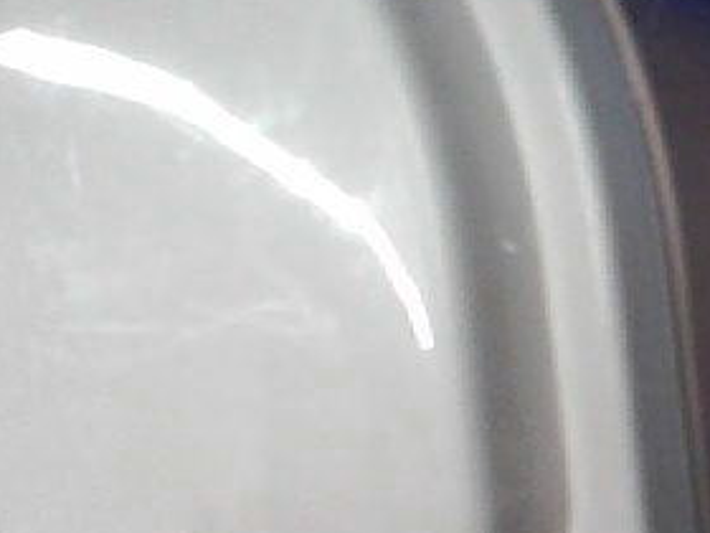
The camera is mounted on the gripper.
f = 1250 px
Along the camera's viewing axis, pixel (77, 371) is 128mm out.
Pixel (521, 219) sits 102mm from the camera.
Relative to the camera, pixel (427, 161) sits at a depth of 97mm.
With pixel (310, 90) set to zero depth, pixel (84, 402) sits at 24mm.
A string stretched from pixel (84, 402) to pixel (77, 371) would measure 3mm.
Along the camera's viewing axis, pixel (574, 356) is 102mm out.
